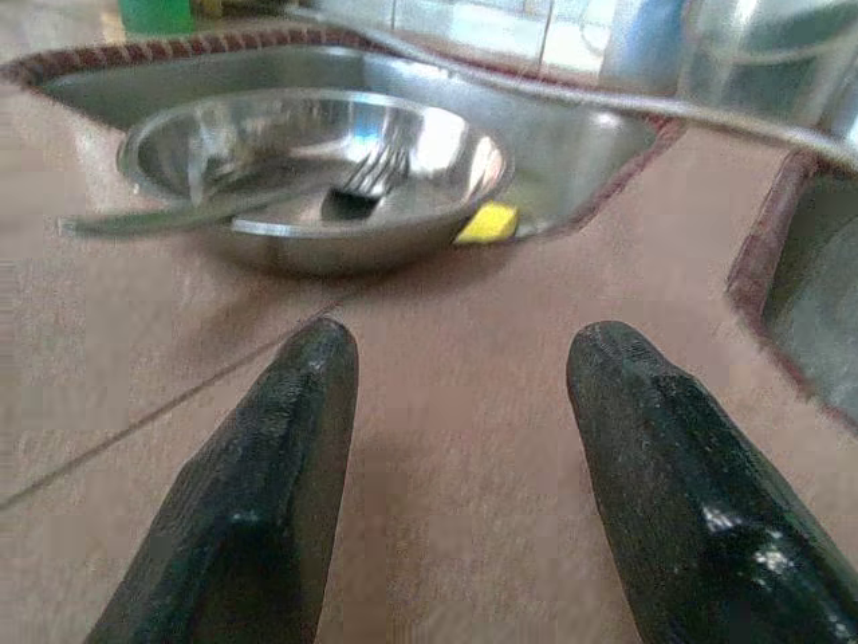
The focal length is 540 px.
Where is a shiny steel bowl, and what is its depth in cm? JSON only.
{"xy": [270, 140], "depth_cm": 25.3}
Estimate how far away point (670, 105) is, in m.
0.401
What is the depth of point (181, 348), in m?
0.148
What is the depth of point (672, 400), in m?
0.070
